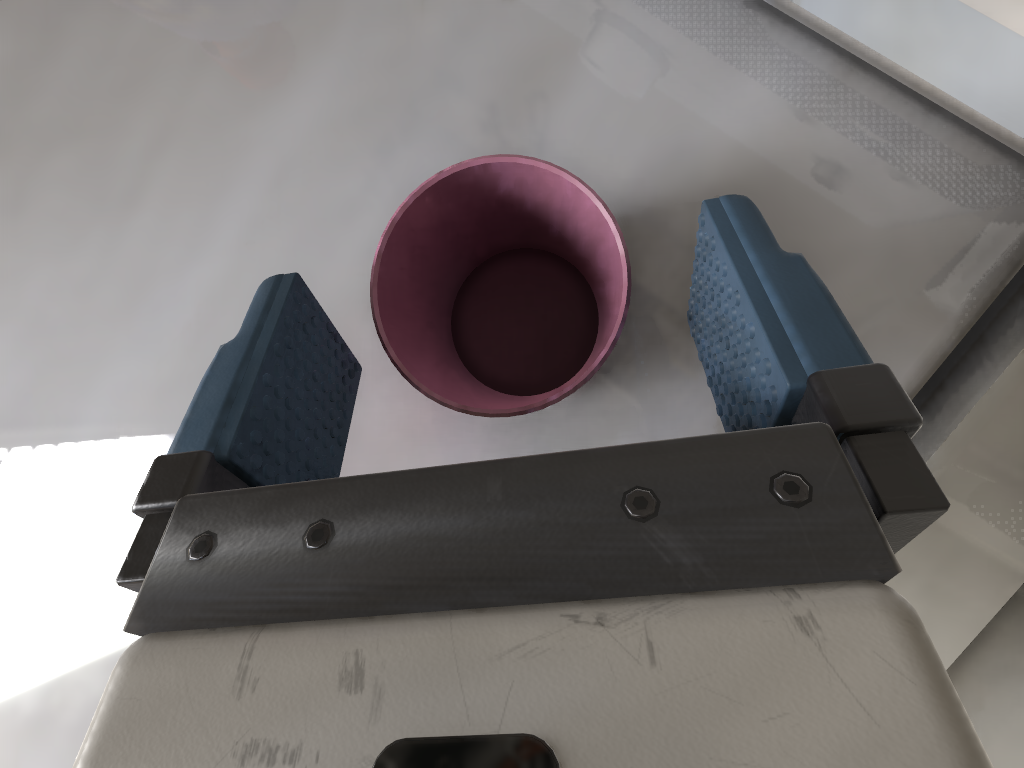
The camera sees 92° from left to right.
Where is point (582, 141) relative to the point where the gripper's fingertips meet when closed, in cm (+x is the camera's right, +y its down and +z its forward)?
(2.9, -6.9, 5.9)

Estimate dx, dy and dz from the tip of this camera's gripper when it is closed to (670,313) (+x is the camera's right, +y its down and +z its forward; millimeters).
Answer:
(60, -3, 52)

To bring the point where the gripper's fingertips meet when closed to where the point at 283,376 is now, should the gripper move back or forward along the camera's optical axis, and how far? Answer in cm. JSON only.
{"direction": "back", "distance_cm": 2.0}

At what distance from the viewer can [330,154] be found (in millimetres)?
202

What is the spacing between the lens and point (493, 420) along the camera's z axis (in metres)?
0.19

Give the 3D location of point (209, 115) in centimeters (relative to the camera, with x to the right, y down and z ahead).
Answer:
(-12.8, -11.4, 21.1)

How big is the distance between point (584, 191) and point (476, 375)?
0.08 meters

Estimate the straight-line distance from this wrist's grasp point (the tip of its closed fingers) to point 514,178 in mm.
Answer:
34

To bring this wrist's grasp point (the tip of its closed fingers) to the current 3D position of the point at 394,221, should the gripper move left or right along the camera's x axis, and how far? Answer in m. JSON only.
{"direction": "left", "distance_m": 0.029}

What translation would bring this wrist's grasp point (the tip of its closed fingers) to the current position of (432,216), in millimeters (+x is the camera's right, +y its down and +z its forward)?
(-21, -26, 14)

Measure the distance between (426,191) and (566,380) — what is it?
0.08 m

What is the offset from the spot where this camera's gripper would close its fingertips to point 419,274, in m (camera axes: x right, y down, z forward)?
(-0.027, -0.012, 0.027)

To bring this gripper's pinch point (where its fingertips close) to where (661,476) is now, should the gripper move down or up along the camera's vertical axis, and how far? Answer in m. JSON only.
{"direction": "down", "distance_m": 0.035}

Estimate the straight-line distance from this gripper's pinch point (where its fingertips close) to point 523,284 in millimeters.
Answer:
60

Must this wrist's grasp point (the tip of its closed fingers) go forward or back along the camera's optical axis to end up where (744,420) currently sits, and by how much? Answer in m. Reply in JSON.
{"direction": "back", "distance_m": 0.032}

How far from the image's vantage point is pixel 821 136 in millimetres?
176

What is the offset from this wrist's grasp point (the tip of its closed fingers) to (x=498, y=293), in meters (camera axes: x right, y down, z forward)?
(-0.003, -0.012, 0.059)

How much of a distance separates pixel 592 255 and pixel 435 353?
5.9 cm

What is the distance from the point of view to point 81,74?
22.1 cm

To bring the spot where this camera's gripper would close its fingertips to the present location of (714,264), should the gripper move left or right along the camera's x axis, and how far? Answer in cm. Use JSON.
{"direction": "right", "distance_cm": 4.4}
